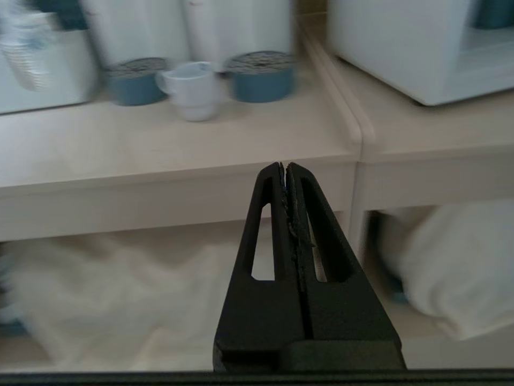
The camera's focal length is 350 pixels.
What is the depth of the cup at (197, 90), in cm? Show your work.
True size ≈ 7.6 cm
Edges: (171, 100), (218, 83)
Size in pixels = √((218 − 171)² + (100 − 83)²) = 50 px
Depth = focal length × true size / size in pixels = 350 × 7.6 / 50 = 53.2 cm
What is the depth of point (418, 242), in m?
0.681
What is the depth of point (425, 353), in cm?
77.7
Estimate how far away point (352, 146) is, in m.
0.426
